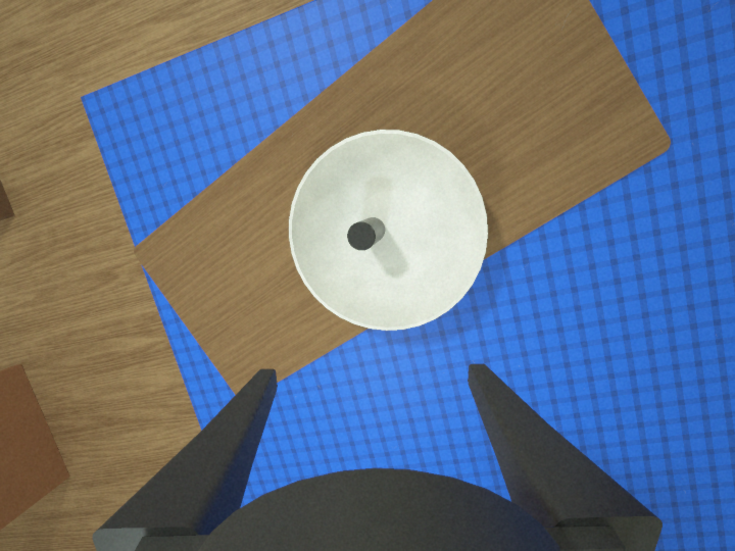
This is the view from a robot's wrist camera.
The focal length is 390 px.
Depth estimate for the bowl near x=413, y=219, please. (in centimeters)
39.8 centimeters.
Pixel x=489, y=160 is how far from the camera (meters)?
0.377 meters.
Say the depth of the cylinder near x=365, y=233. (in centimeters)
34.7 centimeters.
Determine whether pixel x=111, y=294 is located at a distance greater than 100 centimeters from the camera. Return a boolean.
True
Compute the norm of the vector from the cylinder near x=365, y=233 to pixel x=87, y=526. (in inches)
94.1 inches.
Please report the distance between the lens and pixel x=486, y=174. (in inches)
15.0 inches.
